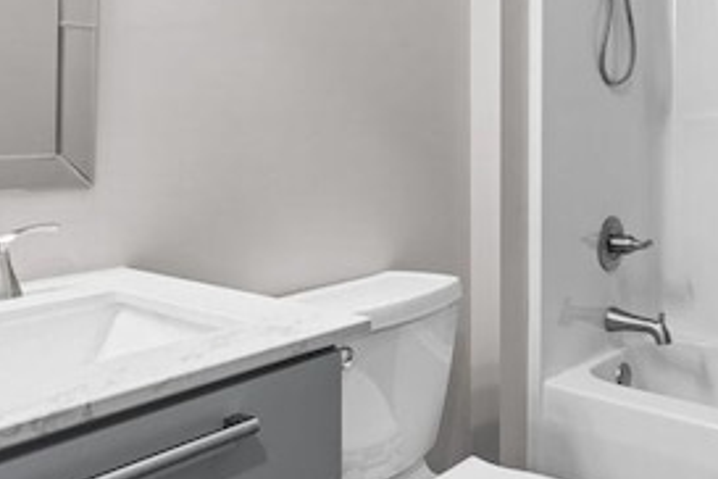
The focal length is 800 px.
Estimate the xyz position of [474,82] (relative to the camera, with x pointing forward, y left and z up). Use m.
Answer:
(2.08, -0.31, 0.42)

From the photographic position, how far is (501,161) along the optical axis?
6.71ft

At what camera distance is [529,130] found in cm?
211

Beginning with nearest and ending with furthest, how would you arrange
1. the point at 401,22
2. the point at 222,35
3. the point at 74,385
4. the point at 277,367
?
the point at 74,385 < the point at 277,367 < the point at 222,35 < the point at 401,22

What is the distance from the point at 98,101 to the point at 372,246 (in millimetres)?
713

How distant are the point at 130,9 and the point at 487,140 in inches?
39.1

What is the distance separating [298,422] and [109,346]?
1.21 ft

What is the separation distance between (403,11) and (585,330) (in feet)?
3.45

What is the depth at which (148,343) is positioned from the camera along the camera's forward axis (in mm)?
1193

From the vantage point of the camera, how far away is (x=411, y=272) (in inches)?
75.4

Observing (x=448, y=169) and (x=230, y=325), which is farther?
(x=448, y=169)

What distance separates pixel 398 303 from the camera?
5.07 ft

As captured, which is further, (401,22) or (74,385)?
(401,22)

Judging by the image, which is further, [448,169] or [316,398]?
[448,169]

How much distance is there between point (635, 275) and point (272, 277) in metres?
1.36

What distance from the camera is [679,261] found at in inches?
103

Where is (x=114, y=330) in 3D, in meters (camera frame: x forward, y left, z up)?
(1.24, 0.34, -0.12)

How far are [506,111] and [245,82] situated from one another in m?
0.77

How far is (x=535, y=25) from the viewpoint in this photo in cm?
206

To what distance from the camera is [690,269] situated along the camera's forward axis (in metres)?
2.58

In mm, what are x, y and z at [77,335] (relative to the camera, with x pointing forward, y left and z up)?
(1224, 386, -128)

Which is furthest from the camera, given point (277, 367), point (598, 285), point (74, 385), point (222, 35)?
point (598, 285)

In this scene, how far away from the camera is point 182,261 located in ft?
4.97
